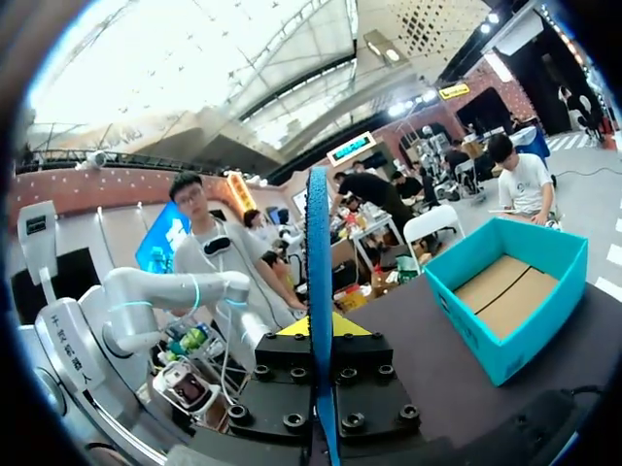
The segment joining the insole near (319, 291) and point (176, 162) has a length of 6.03 m.
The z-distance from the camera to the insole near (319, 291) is 0.08 m.
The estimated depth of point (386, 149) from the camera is 6.27 m.
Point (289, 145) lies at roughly 6.64 m from the camera.
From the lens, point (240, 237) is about 1.05 m away.
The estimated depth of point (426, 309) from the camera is 0.55 m.
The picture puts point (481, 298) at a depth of 0.42 m.
